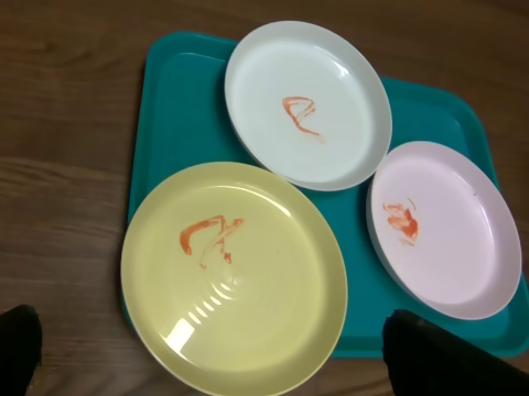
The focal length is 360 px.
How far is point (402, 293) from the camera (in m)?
0.343
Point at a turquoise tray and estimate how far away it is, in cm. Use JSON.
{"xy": [185, 138], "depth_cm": 33.6}
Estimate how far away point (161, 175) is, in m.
0.317
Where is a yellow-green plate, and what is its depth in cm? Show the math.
Location: (235, 274)
Endpoints: (121, 279), (345, 279)
Size in pixels = 345 - 121 = 224 px
True size ≈ 18.2 cm
Distance = focal length * true size / size in pixels = 360 * 18.2 / 224 = 29.2 cm
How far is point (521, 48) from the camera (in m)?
0.551
